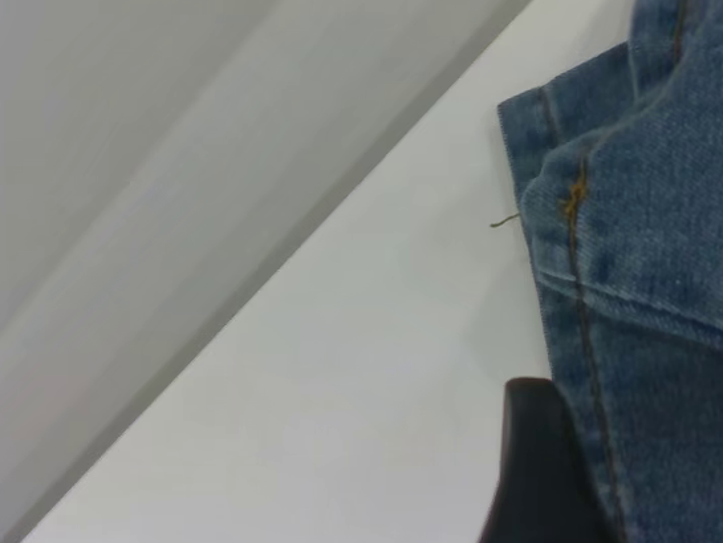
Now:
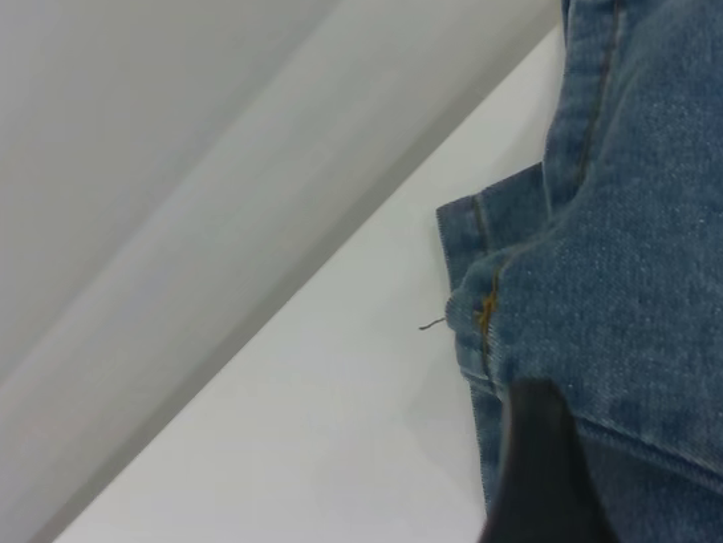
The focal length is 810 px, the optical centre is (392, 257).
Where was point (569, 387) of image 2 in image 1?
[676, 285]
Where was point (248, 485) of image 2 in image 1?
[278, 428]
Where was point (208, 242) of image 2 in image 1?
[230, 175]
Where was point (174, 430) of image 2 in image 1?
[198, 372]
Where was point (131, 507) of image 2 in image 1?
[155, 453]
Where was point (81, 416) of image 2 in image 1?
[100, 360]
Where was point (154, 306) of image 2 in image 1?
[174, 244]
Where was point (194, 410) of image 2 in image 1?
[219, 351]
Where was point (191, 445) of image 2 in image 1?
[217, 387]
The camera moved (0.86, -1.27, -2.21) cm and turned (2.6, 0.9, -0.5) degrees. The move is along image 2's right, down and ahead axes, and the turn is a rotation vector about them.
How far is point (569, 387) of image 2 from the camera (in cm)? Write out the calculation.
Match in image 1: (676, 285)
Lens distortion: small
Without the rotation = (676, 285) rotated by (-2.6, -0.9, 0.5) degrees = (662, 324)
Disparity in x = 662 - 569 = 93 px
Pixels from centre = 662 - 392 = 270 px
Depth = (focal length * move right - pixels from centre * move ahead) / disparity = (810 * 0.86 - 270 * (-2.21)) / 93 = (696.6 - (-596.7)) / 93 = 1293.3 / 93 = 13.9 cm
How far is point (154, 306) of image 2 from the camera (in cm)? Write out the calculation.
Match in image 1: (174, 244)
Lens distortion: small
Without the rotation = (174, 244) rotated by (-2.6, -0.9, 0.5) degrees = (160, 279)
Disparity in y = 279 - 306 = -27 px
Pixels from centre = 279 - 257 = 22 px
Depth = (focal length * move down - pixels from centre * move ahead) / disparity = (810 * (-1.27) - 22 * (-2.21)) / (-27) = (-1028.7 - (-48.62)) / (-27) = -980.08 / (-27) = 36.3 cm
